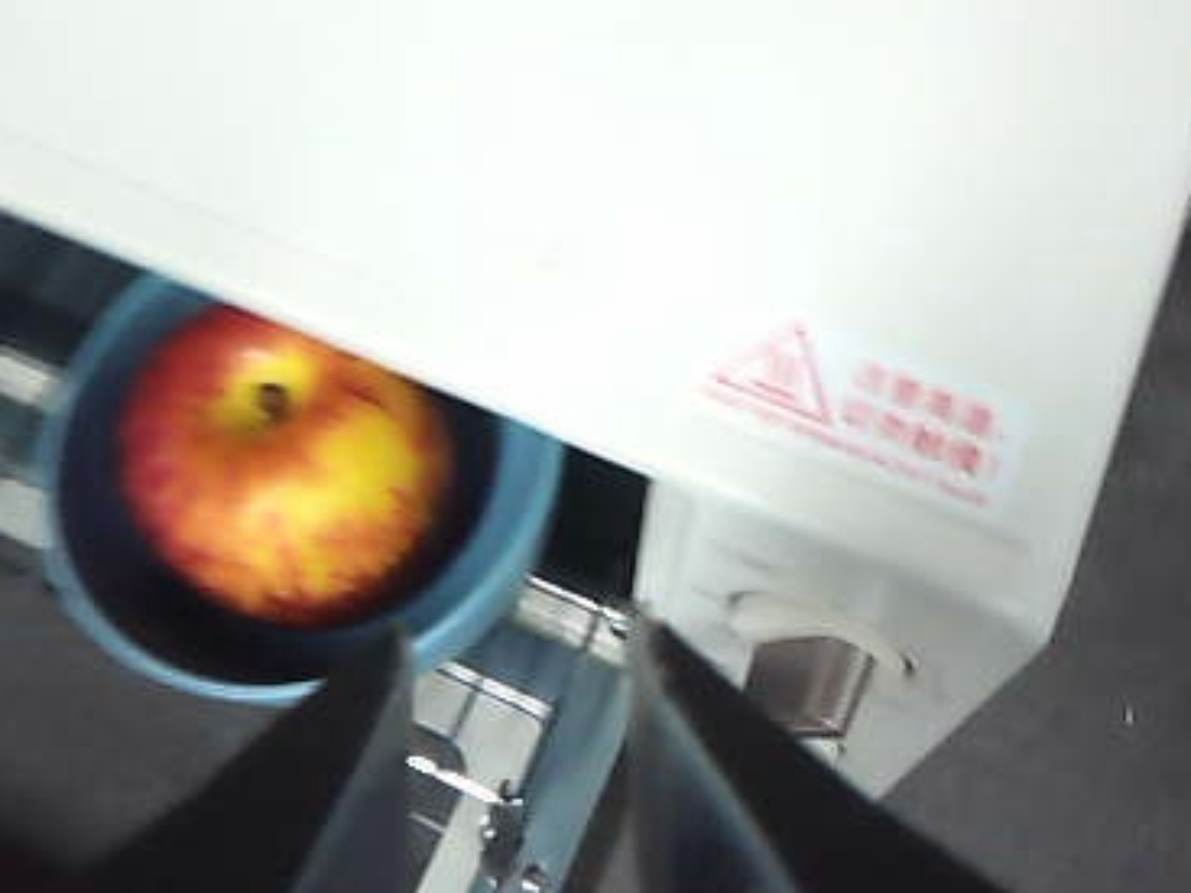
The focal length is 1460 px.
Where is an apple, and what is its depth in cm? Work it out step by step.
Location: (283, 462)
Endpoints: (126, 410), (424, 538)
Size in the image = √((424 − 126)² + (538 − 410)²) = 324 px
Physical size ≈ 7.2 cm
Distance from the camera = focal length × physical size / size in the image = 1460 × 7.2 / 324 = 32.4 cm
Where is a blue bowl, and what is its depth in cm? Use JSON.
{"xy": [115, 586], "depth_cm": 31.8}
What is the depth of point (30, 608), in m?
0.439
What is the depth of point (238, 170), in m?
0.263
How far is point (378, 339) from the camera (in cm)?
24.9
